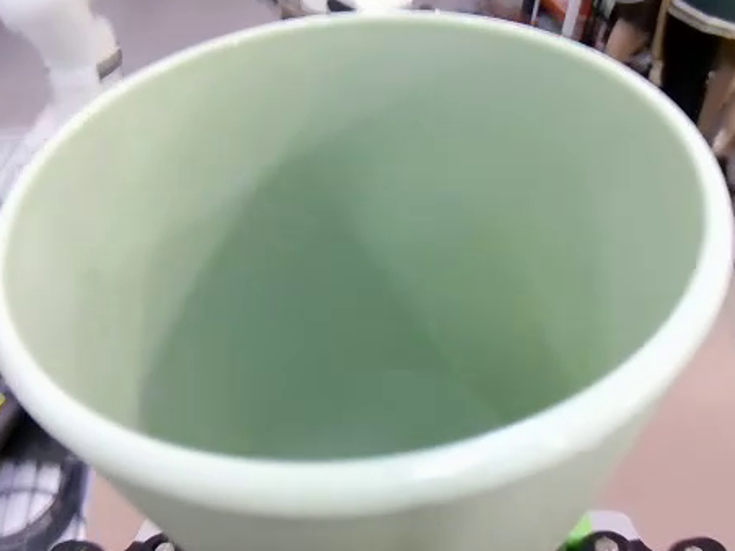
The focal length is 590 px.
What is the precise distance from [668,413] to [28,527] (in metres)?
0.622

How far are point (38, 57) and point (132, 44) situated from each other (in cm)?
52.5

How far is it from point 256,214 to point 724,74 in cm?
235.6

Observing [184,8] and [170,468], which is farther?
[184,8]

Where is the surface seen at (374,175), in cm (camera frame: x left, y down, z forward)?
(-0.1, -2.0, 12.0)

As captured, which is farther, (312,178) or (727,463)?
(727,463)

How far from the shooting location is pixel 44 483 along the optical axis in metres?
0.527

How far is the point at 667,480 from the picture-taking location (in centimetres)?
42.9

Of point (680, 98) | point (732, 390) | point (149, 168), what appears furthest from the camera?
point (680, 98)

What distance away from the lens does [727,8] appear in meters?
1.419

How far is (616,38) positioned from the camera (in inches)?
84.33

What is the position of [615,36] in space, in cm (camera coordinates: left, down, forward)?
(-100.5, -98.4, 214.7)

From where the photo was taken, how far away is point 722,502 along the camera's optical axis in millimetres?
414

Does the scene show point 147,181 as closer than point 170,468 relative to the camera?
No

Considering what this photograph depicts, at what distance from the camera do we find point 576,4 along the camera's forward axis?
2.591 metres

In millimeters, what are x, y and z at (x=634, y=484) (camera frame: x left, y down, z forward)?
(-215, 169, 425)

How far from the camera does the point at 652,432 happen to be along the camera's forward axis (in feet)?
1.505

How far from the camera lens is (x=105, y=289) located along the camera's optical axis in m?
0.092

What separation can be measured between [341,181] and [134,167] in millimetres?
43

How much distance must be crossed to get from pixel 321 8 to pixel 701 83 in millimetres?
1779

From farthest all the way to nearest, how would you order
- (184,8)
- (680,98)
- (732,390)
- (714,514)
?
(184,8) → (680,98) → (732,390) → (714,514)

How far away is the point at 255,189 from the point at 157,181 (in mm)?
22

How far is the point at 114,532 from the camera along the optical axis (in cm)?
37.5
